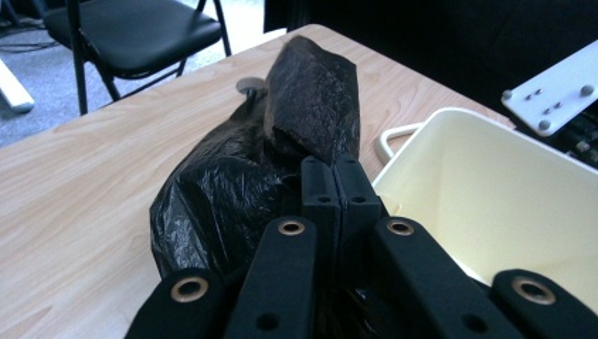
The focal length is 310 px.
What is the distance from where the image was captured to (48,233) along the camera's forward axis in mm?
268

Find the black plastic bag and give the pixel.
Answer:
(233, 190)

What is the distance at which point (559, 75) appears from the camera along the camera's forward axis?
0.227 m

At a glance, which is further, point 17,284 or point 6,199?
point 6,199

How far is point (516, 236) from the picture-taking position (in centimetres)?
23.0

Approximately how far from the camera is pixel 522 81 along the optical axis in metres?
1.092

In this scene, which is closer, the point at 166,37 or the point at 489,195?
the point at 489,195

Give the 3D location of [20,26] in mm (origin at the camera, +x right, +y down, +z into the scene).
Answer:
(-1422, -732, 1566)

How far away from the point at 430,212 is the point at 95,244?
292 mm

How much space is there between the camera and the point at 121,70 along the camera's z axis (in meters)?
0.742

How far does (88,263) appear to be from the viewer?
0.837ft

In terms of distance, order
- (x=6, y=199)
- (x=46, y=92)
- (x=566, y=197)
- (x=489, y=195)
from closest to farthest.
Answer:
(x=566, y=197)
(x=489, y=195)
(x=6, y=199)
(x=46, y=92)

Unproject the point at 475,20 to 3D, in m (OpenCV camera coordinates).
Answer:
(0.638, -0.538, 1.102)

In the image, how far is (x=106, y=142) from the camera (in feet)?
1.125

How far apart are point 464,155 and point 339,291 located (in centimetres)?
19.1

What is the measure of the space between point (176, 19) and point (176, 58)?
163 mm

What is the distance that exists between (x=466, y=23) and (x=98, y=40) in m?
1.202

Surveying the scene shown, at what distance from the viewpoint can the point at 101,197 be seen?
0.297 meters
